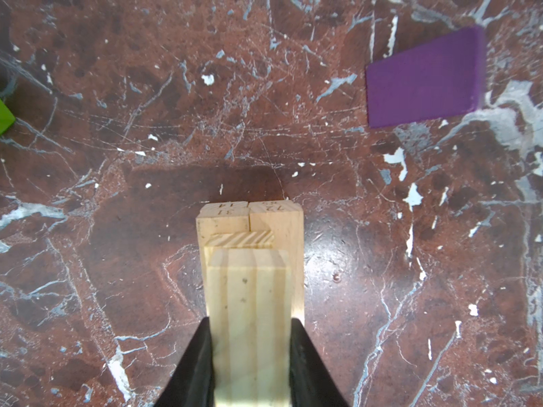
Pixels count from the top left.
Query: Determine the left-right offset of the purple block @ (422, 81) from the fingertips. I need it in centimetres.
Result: Measured sideways from the fingers, the position of the purple block @ (422, 81) is 7.4 centimeters right.
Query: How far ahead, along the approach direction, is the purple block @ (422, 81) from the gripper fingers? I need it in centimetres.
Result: In the gripper's forward direction, the gap from the tips to the purple block @ (422, 81) measures 5.0 centimeters.
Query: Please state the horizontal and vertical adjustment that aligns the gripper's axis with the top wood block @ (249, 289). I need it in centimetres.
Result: You point straight at the top wood block @ (249, 289) after moving 0.2 centimeters left and 2.8 centimeters up.
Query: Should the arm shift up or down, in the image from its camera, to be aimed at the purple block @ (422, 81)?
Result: For pointing at the purple block @ (422, 81), the required shift in the wrist image is up.
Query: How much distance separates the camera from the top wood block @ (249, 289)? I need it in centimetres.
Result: Seen from the camera, the top wood block @ (249, 289) lies at a depth of 7.8 centimeters.
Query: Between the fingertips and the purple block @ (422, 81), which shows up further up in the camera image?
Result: In the camera image, the purple block @ (422, 81) appears further up.
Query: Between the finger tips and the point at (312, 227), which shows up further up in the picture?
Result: The point at (312, 227) is further up in the picture.
